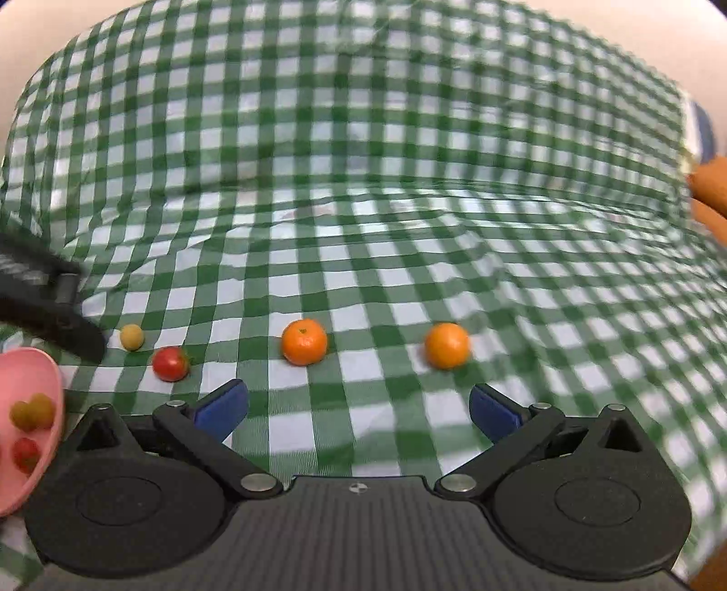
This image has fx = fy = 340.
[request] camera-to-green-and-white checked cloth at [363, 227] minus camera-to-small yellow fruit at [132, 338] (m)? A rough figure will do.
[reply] 0.19 m
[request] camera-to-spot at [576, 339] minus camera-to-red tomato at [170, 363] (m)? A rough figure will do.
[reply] 0.06 m
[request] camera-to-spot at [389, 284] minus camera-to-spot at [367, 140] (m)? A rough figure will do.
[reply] -0.16 m
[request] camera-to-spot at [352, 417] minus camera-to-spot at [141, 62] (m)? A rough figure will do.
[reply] -0.14 m
